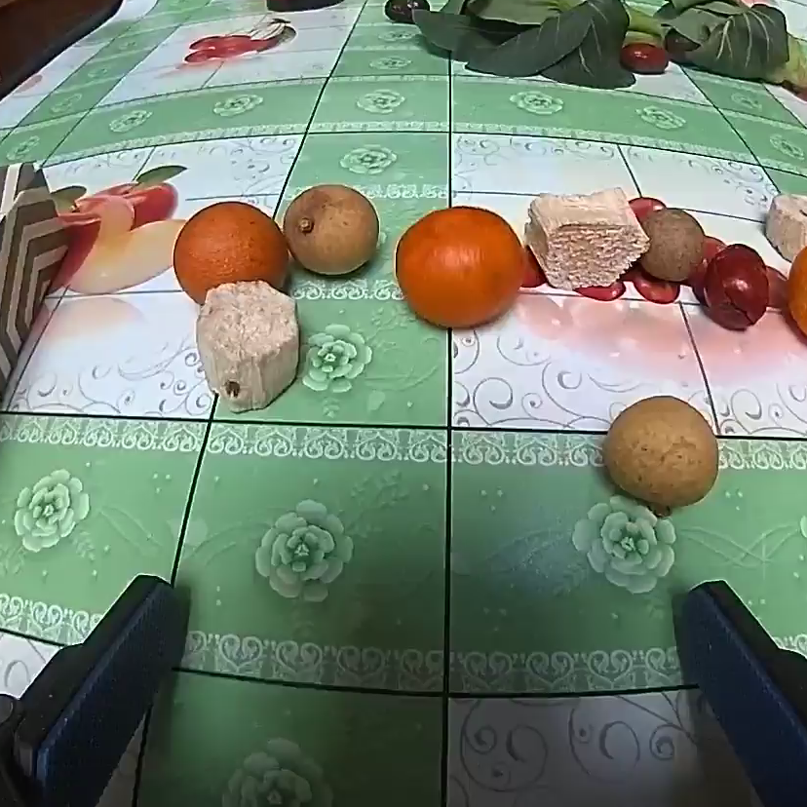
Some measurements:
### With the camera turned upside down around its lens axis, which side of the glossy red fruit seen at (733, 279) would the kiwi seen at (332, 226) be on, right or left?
Right

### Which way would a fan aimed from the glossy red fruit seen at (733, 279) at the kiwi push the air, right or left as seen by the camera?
Left

